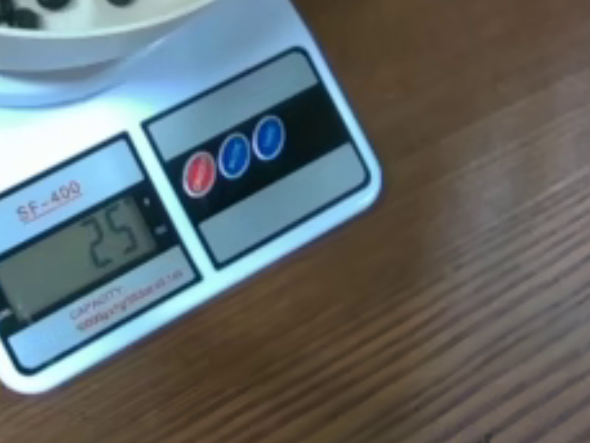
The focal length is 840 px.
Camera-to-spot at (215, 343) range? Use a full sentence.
From the viewpoint of this photo, the spot at (215, 343) is 293 mm away.
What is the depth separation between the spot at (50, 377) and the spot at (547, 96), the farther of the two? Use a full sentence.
Compared with the spot at (50, 377), the spot at (547, 96) is farther from the lens by 112 mm.
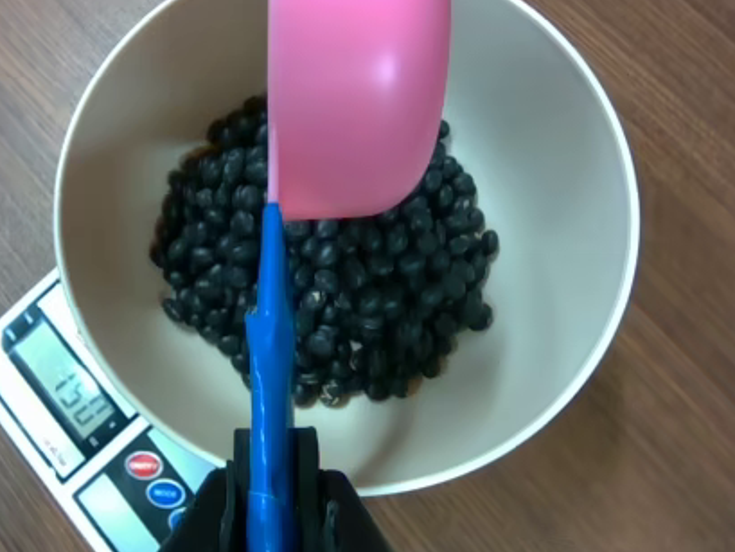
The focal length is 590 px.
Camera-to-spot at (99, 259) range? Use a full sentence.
From the viewpoint of this photo, the spot at (99, 259) is 174 mm away.
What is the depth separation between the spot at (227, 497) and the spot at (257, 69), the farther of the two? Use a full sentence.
Compared with the spot at (227, 497), the spot at (257, 69) is farther from the lens by 141 mm.
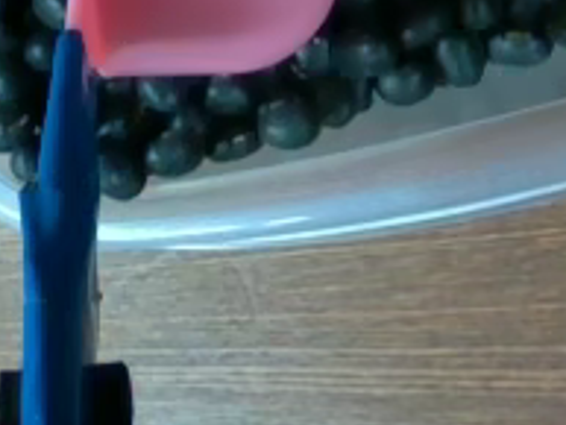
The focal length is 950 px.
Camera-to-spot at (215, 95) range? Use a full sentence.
From the viewpoint of this photo, the spot at (215, 95) is 159 mm away.
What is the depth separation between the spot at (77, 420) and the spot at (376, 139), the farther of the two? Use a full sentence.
Compared with the spot at (77, 420), the spot at (376, 139) is farther from the lens by 80 mm.
